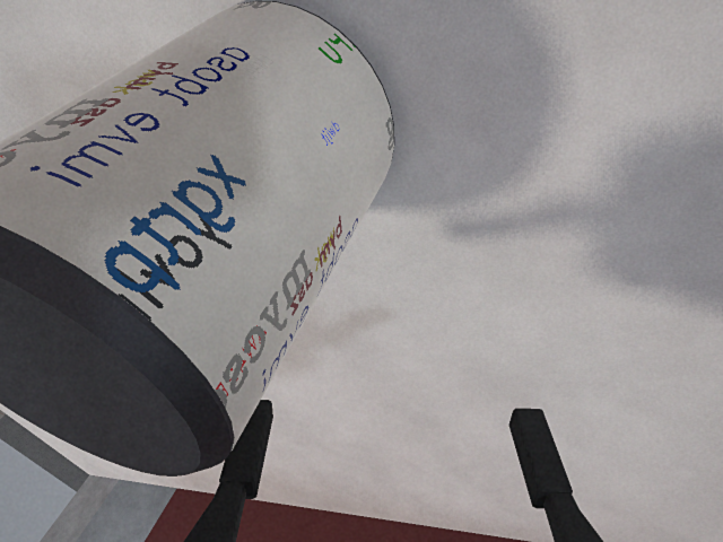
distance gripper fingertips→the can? 7.8 centimetres
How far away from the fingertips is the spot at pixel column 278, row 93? 8.6 centimetres
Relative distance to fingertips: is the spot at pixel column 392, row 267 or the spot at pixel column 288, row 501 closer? the spot at pixel column 392, row 267
